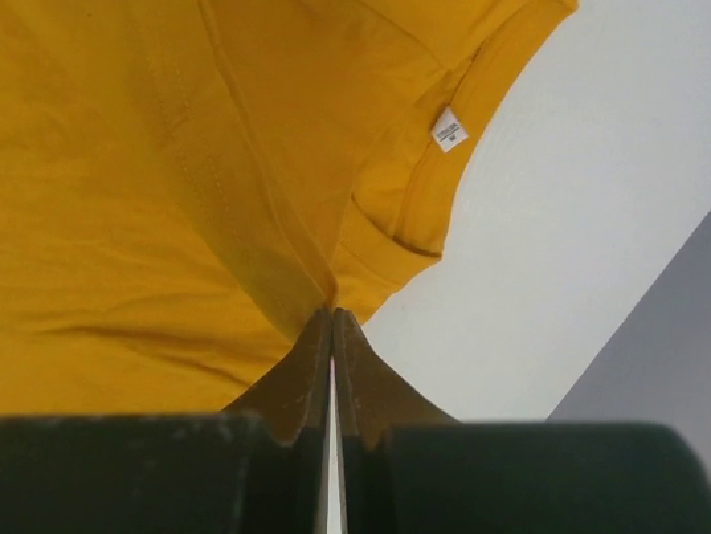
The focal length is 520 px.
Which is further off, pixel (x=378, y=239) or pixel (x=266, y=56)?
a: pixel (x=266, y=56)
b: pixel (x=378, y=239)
b
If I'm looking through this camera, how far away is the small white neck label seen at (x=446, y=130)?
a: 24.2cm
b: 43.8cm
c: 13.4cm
a
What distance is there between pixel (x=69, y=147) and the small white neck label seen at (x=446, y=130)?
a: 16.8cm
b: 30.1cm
a
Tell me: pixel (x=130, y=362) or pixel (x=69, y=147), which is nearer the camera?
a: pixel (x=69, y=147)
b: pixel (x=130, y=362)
a
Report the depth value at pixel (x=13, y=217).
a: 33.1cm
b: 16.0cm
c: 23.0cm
c
